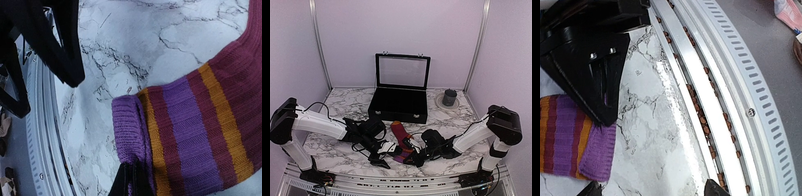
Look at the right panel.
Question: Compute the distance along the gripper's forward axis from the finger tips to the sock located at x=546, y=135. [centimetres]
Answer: Approximately 5cm.

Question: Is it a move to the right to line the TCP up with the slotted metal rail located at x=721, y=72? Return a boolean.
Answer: True

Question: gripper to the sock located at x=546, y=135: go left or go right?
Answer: Left.

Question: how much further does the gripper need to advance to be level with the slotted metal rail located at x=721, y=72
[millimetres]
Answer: Approximately 121mm.

